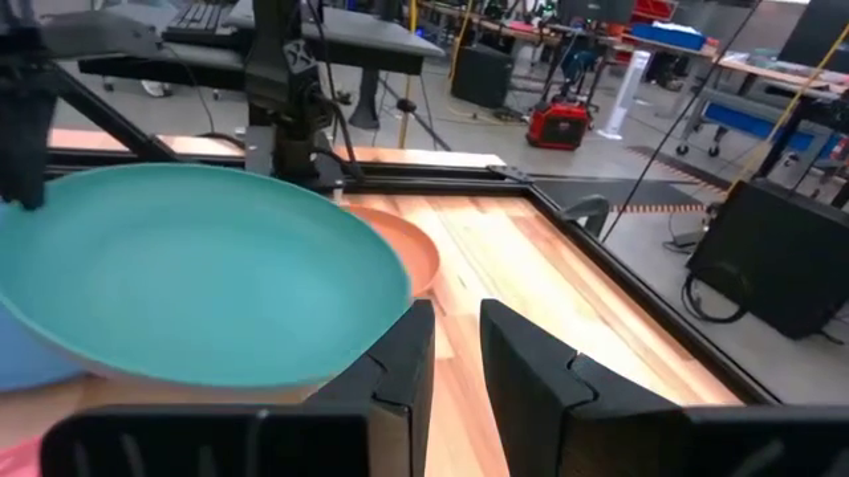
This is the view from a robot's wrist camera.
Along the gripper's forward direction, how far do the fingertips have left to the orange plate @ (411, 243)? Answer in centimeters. Projected onto the approach axis, the distance from the fingertips to the orange plate @ (411, 243) comes to 38.6cm.
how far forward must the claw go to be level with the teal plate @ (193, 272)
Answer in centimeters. Moving straight along its axis, the tool tip reaches the level of the teal plate @ (193, 272) after 16.9cm.
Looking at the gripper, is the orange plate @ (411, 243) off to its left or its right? To grasp the orange plate @ (411, 243), the jaws have to slide left.
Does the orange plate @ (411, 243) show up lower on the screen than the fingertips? No.
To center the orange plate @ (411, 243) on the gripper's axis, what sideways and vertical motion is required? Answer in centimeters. To center the orange plate @ (411, 243) on the tool axis, the gripper moves 2.4cm to the left and 12.7cm down.
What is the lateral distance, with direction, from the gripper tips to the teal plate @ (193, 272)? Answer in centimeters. The horizontal offset in the image from the tool tip to the teal plate @ (193, 272) is 16.7cm to the left.
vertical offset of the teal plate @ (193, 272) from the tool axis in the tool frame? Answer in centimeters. The up/down offset of the teal plate @ (193, 272) from the tool axis, in the gripper's frame, is 6.6cm down.
